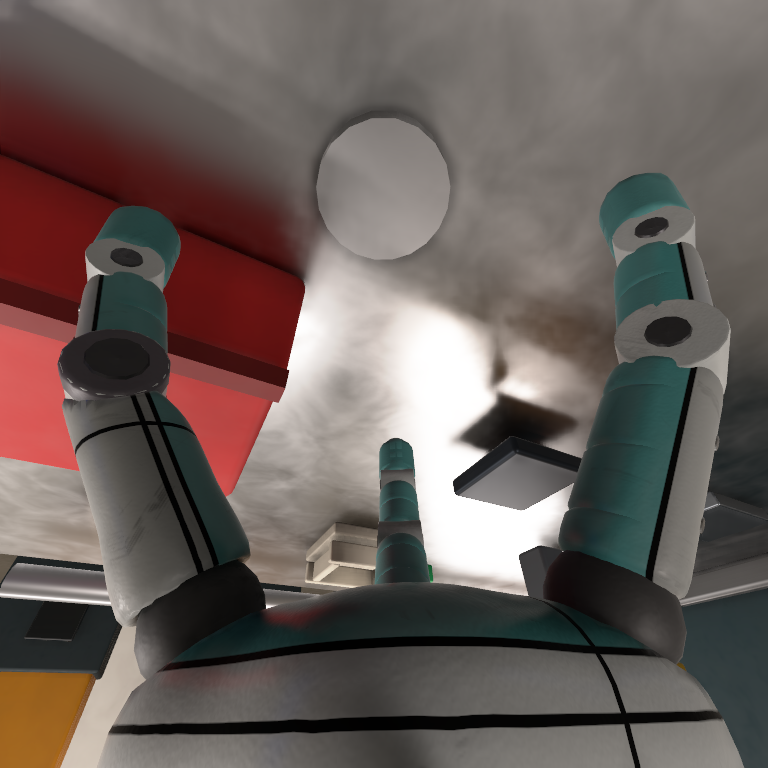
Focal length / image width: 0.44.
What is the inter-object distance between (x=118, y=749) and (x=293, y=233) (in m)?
0.226

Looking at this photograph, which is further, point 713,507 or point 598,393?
point 713,507

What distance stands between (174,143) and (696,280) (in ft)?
0.748

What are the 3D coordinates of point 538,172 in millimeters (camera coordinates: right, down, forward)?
(84, -115, 198)

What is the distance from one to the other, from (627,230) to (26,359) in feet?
0.787

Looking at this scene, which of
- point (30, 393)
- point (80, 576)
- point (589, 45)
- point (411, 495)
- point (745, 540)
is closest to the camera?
point (411, 495)

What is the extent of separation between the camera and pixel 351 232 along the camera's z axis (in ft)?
0.671

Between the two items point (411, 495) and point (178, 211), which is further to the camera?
point (178, 211)

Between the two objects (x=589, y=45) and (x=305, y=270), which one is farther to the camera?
(x=305, y=270)

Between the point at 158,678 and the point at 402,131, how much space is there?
0.202 meters

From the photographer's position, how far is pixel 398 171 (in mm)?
182

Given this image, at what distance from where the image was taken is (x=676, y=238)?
0.226 feet

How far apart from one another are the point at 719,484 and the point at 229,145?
0.639m

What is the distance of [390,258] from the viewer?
0.216 m

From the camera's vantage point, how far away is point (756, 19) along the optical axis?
15.6 centimetres

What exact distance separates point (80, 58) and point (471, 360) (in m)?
0.279

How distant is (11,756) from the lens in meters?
2.034

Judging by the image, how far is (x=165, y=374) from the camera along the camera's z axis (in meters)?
0.063

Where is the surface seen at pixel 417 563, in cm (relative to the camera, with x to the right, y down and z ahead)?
(1.0, 5.2, 10.6)

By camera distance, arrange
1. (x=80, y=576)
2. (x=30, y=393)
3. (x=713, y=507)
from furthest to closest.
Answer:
(x=80, y=576) > (x=713, y=507) > (x=30, y=393)

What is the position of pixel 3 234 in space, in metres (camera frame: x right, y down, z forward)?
(-0.162, -0.064, 0.155)

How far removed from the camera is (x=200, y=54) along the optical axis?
0.529ft

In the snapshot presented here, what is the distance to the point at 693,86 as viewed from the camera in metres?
0.172
